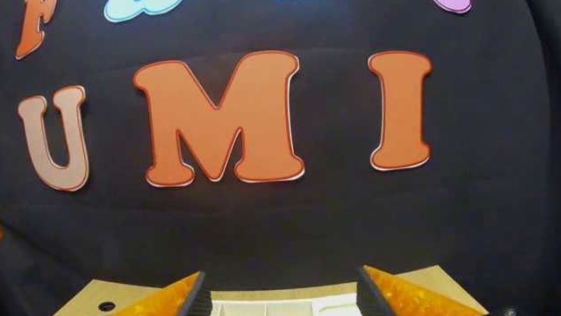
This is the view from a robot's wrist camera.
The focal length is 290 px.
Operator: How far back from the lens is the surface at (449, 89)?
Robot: around 25.8 in
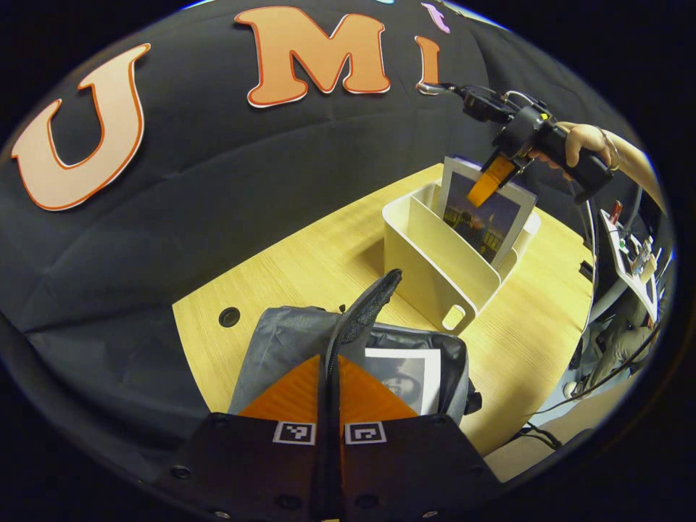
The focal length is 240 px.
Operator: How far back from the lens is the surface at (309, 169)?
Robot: around 19.4 in
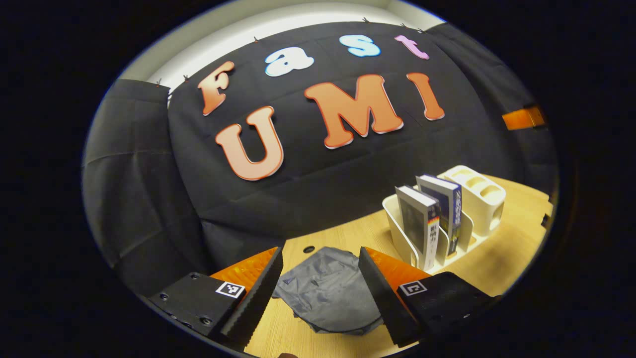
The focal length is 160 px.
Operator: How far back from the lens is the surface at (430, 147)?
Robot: around 25.1 in
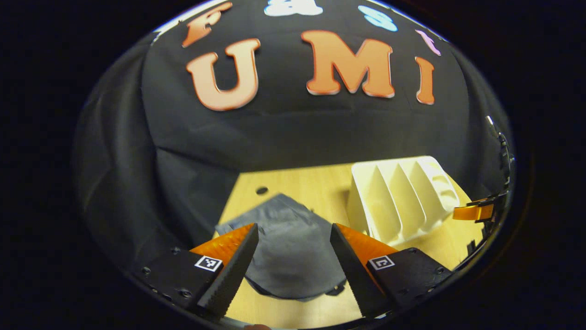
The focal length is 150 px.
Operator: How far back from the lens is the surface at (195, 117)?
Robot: around 20.9 in
